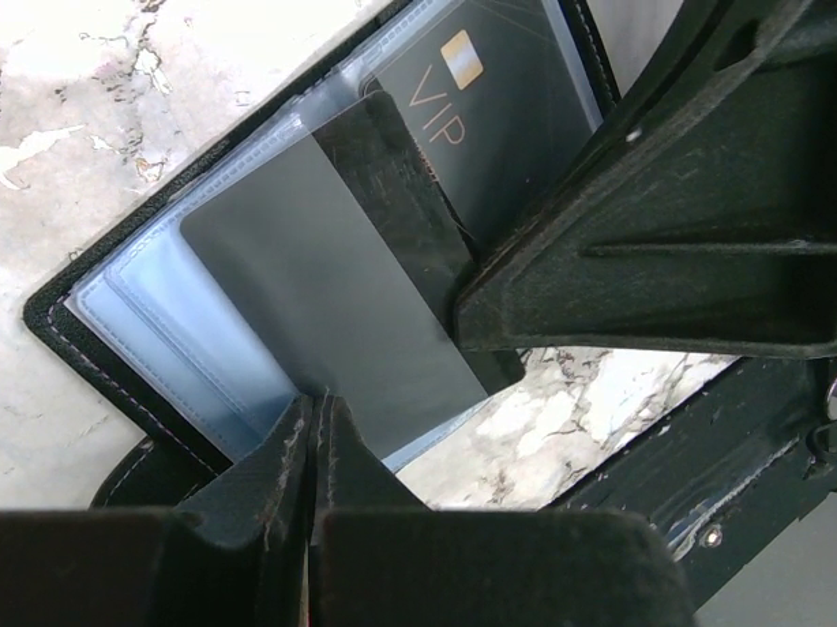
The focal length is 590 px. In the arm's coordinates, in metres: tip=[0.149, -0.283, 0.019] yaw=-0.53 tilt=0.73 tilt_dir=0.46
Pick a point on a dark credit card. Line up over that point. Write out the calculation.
Dark credit card: at (480, 87)
Going straight down, the gripper lands at: (303, 395)
Error right in the image ≈ 0.049 m
Error up in the image ≈ 0.079 m
Image right, in the arm's axes = (cos(yaw), sin(yaw)) = (cos(-0.53), sin(-0.53)) = (0.863, -0.506)
Image up, in the arm's axes = (-sin(yaw), cos(yaw)) = (0.506, 0.863)
Move = error right * image right + error up * image up = 0.049 * (0.863, -0.506) + 0.079 * (0.506, 0.863) = (0.082, 0.043) m
Target = tip + move = (0.149, -0.283) + (0.082, 0.043) = (0.231, -0.240) m
Distance to move = sqrt(0.082^2 + 0.043^2) = 0.093 m
Lined up before the move (within 0.02 m)? 0.093 >= 0.02, so no
